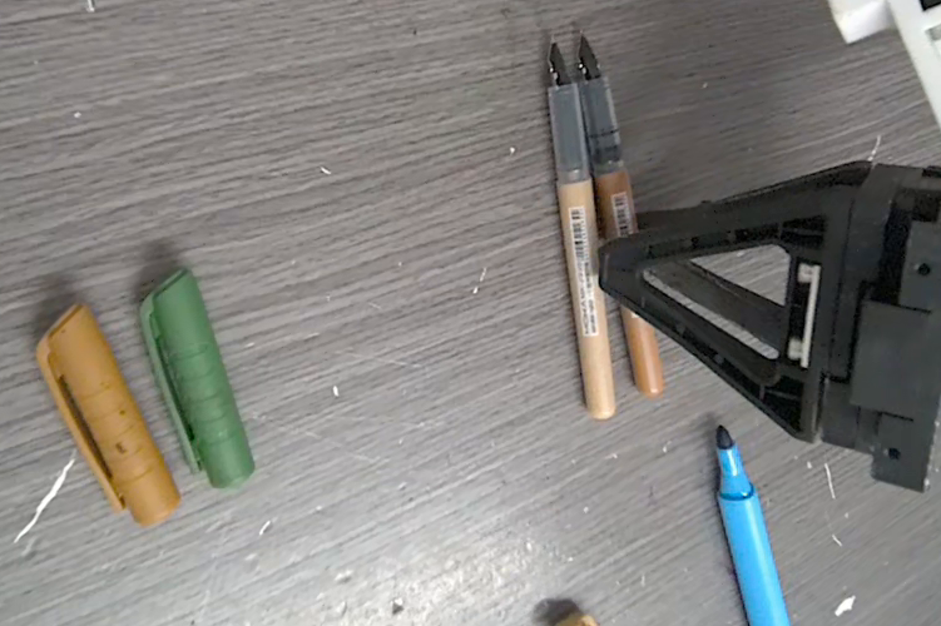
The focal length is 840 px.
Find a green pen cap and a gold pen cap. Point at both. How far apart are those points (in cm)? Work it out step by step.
Green pen cap: pixel (196, 381), depth ≈ 22.7 cm
Gold pen cap: pixel (108, 418), depth ≈ 21.7 cm
Offset across the image ≈ 2.2 cm
Depth offset = 22.7 − 21.7 = 1.0 cm
Distance = √(offset across the image² + depth offset²) = √(2.2² + 1.0²) = 2.4 cm
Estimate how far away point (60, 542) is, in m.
0.226
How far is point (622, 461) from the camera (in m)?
0.313
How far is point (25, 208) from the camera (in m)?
0.217
